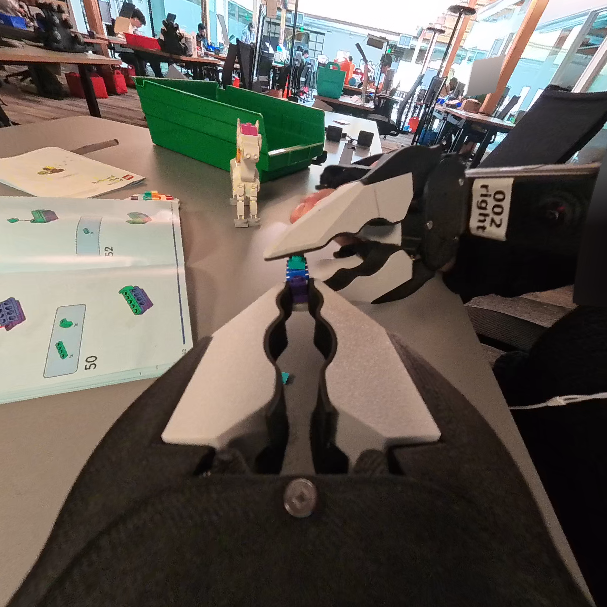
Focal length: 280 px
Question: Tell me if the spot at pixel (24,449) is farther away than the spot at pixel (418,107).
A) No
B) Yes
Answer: A

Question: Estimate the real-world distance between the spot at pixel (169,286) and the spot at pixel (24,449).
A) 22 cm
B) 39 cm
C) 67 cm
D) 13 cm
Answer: D

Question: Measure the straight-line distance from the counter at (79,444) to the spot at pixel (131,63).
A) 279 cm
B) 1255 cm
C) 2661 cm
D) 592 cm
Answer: D

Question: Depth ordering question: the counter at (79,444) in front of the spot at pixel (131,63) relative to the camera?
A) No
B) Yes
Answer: B

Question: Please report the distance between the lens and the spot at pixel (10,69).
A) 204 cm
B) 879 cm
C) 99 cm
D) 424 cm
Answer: D

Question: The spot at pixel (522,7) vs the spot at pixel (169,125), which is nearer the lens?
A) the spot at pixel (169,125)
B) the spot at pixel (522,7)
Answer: A

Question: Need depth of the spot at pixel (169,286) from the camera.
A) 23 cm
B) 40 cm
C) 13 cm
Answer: A

